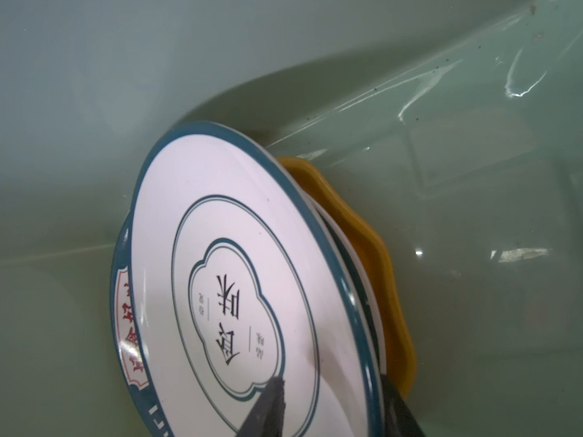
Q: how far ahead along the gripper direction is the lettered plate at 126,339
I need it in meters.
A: Around 0.072 m to go.
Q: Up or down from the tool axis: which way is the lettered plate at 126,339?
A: To aim directly at the lettered plate at 126,339, the end effector must shift, in its own frame, down.
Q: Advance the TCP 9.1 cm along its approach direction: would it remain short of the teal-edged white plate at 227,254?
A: No.
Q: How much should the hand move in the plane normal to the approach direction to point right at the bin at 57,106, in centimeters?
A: To center the bin at 57,106 on the tool axis, the gripper moves 9.6 cm left and 8.1 cm up.
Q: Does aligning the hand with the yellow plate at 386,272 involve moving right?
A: Yes.
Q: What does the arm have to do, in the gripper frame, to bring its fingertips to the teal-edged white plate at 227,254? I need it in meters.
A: The gripper should go 0.045 m left, 0.022 m up and 0.050 m forward.
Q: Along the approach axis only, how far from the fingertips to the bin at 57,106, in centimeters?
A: About 4.7 cm along the axis.
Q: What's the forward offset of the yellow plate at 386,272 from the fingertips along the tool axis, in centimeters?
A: 4.2 cm or so.
